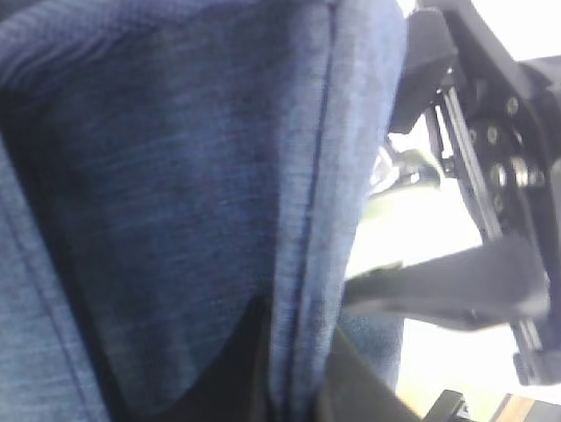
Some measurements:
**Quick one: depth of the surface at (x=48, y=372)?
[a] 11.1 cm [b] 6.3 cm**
[a] 11.1 cm

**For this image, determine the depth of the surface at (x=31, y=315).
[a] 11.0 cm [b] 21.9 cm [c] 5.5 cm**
[a] 11.0 cm

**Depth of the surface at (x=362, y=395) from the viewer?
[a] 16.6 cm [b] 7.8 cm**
[b] 7.8 cm

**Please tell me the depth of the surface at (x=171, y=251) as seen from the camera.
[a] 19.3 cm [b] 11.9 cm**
[b] 11.9 cm

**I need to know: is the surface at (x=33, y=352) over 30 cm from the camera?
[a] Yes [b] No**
[b] No

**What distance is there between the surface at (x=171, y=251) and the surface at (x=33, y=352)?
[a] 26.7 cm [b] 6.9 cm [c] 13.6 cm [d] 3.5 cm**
[d] 3.5 cm

